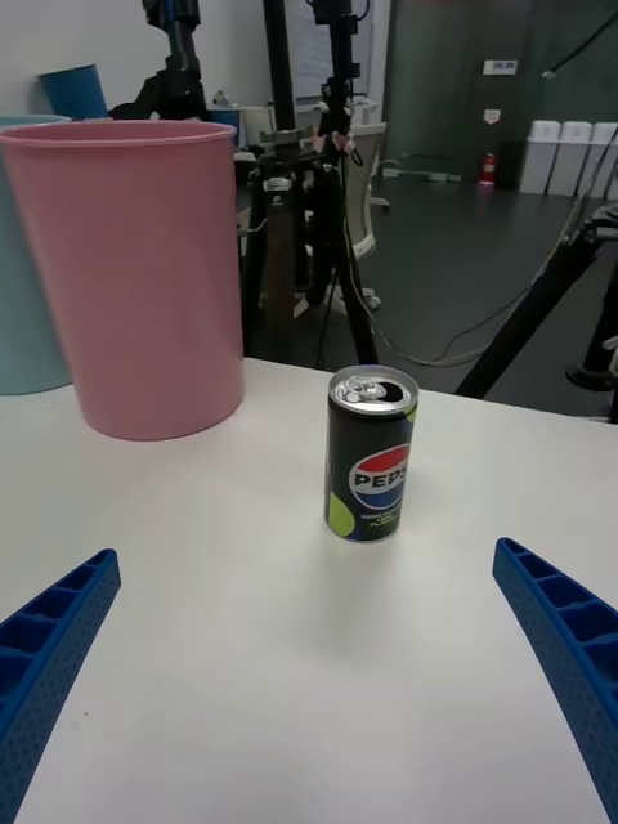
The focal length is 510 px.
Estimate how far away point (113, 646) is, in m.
0.265
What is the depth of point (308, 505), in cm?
35.6
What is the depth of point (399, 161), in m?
6.377
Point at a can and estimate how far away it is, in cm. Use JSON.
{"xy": [372, 455], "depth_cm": 28.7}
